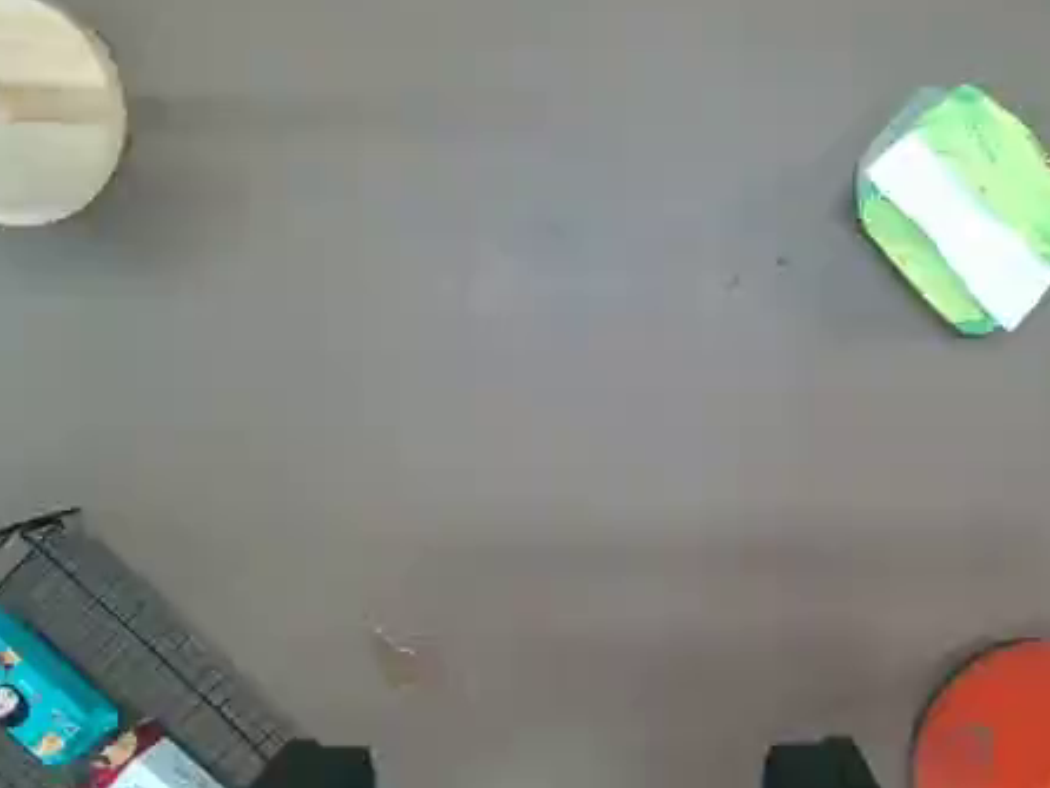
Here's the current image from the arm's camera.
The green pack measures 14.1 cm across.
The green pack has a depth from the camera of 55.2 cm.
